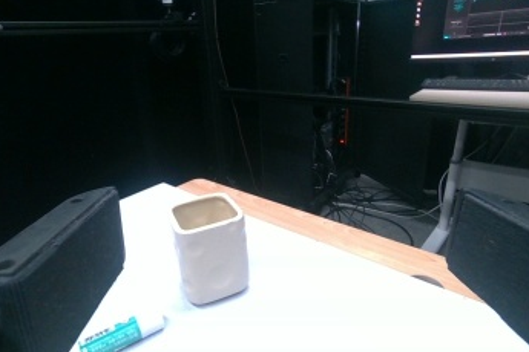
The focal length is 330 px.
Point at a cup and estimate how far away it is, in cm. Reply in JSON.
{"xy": [203, 248], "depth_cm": 36.6}
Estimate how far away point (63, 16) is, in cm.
119.1
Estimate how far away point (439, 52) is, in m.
1.421
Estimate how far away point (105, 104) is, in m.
1.345
